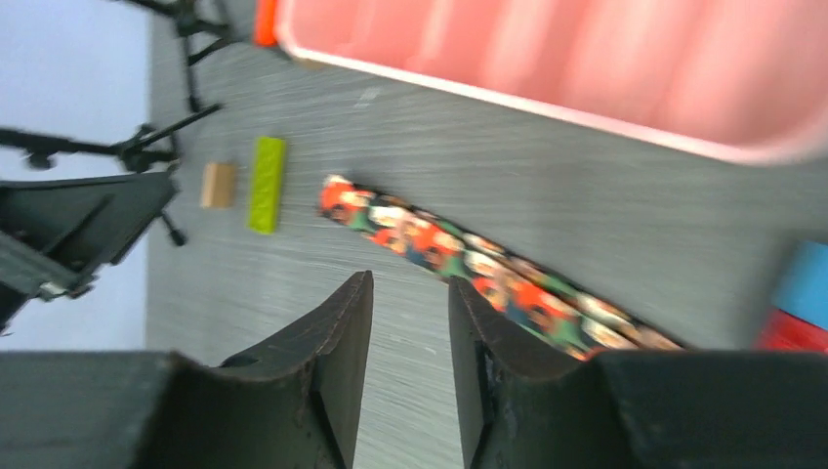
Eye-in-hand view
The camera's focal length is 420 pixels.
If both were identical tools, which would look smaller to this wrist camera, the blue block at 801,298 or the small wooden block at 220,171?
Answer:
the small wooden block
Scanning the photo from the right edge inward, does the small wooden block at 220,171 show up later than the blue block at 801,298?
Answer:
yes
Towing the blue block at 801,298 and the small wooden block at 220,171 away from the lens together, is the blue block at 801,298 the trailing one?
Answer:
yes
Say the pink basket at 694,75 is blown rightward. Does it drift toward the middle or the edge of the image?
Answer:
the edge
